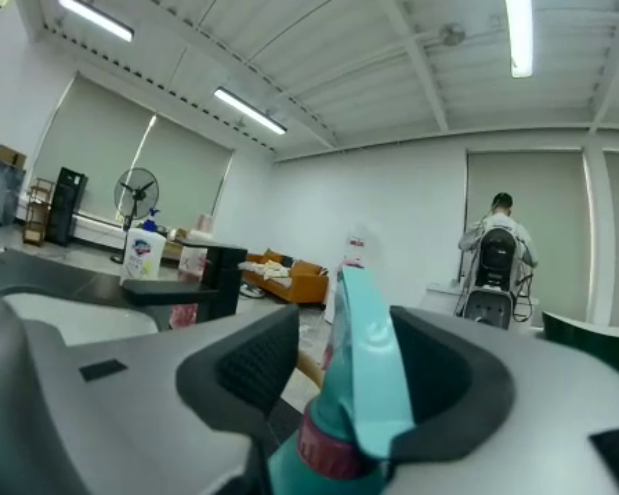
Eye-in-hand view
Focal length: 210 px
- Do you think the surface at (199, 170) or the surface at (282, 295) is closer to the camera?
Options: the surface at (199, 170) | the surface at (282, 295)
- the surface at (282, 295)
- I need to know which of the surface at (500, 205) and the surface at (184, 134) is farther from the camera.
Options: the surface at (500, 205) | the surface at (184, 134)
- the surface at (184, 134)
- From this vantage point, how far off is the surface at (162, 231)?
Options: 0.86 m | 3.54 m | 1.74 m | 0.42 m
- 3.54 m
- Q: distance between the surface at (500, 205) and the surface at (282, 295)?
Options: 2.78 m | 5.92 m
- 2.78 m
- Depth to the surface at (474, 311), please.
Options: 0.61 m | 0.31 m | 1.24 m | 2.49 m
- 1.24 m
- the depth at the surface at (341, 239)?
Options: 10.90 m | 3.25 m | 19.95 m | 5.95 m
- 3.25 m
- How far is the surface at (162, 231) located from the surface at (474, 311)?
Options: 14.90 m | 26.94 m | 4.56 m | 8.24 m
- 4.56 m
